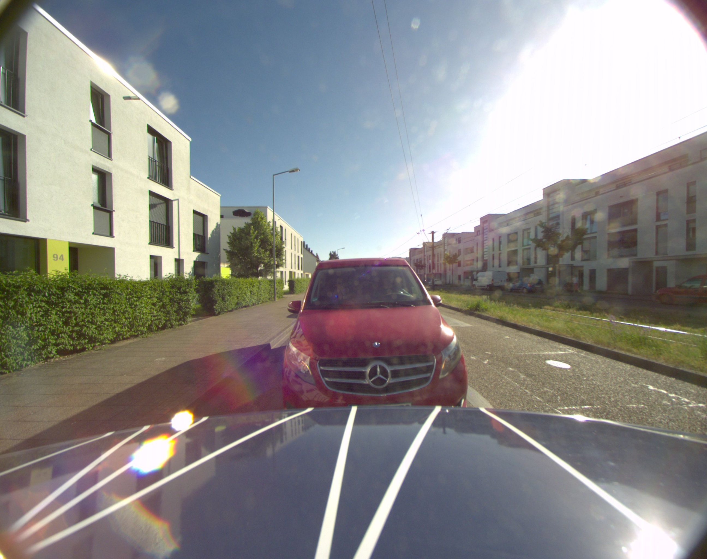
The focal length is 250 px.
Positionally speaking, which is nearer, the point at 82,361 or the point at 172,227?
the point at 82,361

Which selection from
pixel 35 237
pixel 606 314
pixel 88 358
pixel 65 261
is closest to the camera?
pixel 88 358

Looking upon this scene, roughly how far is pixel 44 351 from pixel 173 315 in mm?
3010

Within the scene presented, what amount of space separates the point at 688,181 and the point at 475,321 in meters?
24.8

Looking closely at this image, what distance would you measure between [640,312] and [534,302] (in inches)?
183

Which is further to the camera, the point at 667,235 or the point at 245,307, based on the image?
the point at 667,235

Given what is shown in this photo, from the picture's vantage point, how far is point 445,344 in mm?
2520

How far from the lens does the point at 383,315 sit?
3.05 meters

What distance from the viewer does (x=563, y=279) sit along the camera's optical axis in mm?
26554

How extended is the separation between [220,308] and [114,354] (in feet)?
15.3

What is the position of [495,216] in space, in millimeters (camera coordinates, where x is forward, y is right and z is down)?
(44930, 25384, -11868)

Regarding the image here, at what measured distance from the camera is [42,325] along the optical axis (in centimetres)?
420

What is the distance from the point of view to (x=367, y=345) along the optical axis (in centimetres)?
233

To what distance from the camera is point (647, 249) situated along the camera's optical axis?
21.3 metres

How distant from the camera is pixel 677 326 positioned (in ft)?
26.5

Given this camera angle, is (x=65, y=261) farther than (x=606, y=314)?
No

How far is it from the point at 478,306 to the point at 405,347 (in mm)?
8604

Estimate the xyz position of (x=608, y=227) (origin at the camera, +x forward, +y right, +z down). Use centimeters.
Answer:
(2452, 2509, -542)

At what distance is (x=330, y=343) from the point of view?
2.40 m

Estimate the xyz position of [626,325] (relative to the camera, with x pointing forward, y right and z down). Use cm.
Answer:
(843, 923, 148)

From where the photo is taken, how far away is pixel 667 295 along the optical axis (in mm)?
14060

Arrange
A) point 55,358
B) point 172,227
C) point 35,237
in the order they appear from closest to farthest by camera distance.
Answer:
point 55,358
point 35,237
point 172,227

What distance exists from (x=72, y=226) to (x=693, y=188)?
36.2 meters
